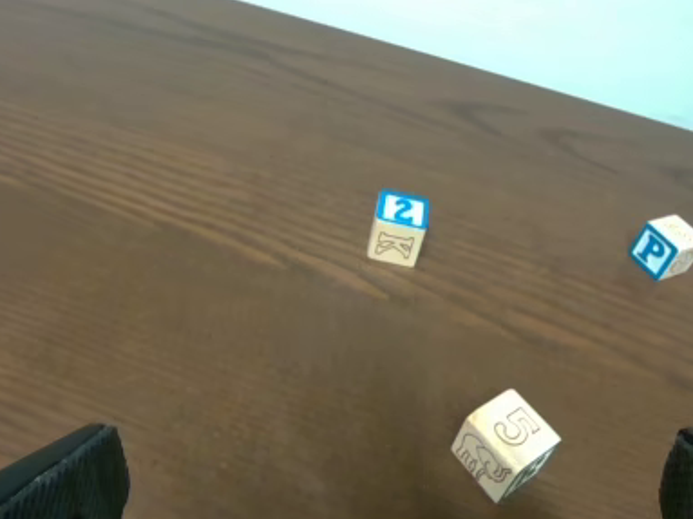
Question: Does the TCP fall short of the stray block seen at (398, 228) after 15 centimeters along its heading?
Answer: yep

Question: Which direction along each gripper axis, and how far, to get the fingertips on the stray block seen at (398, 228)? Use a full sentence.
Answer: Shift 0.5 centimeters to the right, 6.2 centimeters down and 23.1 centimeters forward.

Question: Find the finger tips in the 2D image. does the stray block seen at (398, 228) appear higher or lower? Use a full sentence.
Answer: In the 2D image, the stray block seen at (398, 228) appears higher than the finger tips.

